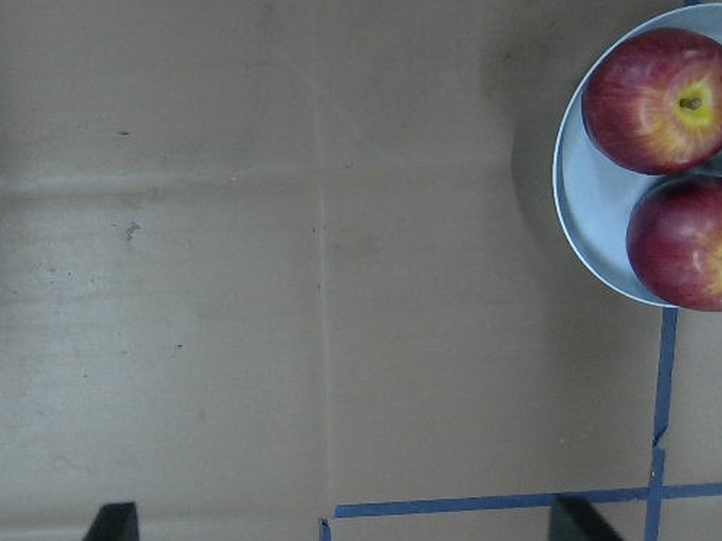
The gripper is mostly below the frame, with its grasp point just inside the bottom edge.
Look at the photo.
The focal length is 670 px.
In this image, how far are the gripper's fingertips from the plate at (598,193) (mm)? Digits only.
335

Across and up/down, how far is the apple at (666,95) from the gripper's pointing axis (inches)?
7.1 right; 5.1 up

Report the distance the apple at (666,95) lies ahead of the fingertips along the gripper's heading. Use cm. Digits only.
20.3

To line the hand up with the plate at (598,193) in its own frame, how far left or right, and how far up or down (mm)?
178 right; 81 up

